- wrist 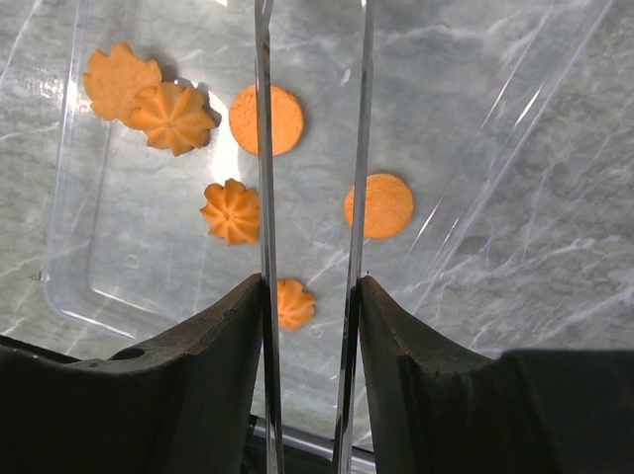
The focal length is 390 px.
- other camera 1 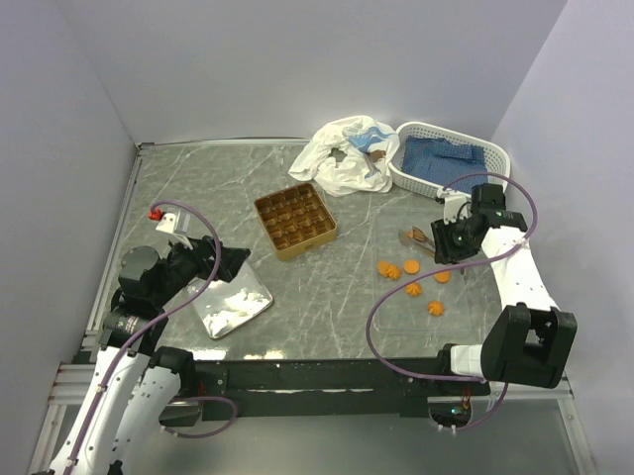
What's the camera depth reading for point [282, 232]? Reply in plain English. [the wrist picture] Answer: 26.0 cm.
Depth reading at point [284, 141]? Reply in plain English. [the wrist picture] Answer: The depth is 22.7 cm.
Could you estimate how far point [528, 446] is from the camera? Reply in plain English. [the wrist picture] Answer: Around 3.1 cm.
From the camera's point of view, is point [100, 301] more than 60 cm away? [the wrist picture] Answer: nope
